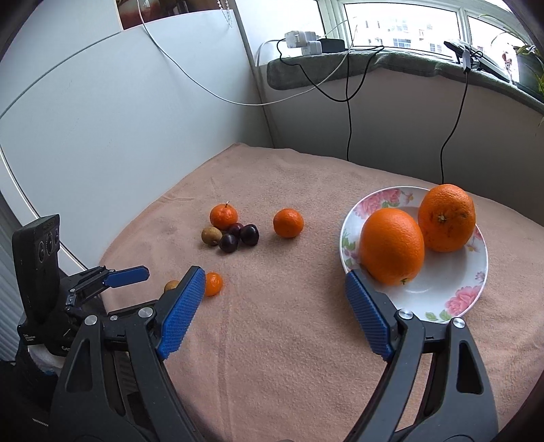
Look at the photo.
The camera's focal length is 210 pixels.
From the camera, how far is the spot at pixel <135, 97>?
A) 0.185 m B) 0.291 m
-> B
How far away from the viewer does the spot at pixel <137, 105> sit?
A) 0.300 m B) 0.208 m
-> A
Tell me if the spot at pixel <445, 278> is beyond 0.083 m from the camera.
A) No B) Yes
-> B
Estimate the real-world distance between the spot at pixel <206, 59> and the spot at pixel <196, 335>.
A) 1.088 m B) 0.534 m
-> B
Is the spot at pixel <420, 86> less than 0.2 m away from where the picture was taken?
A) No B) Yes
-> A
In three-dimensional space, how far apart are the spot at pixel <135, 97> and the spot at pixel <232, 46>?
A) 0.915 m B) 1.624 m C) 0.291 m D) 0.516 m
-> C
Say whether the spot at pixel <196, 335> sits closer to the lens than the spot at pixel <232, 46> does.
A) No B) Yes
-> B
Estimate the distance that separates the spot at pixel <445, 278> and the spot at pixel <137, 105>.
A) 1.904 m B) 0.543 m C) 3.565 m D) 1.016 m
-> B
